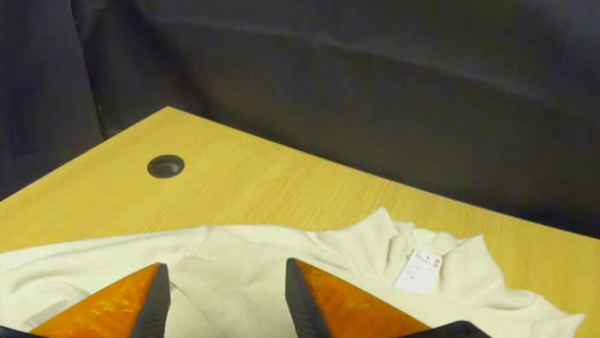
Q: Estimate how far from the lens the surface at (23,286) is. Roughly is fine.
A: 23 cm
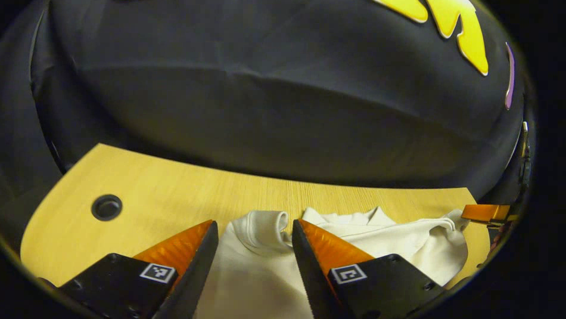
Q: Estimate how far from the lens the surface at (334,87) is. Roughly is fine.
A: 23 cm
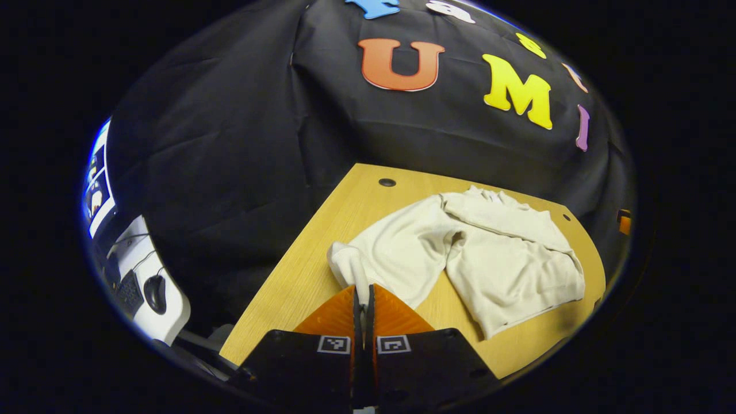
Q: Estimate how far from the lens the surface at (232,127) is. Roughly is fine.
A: 39 cm
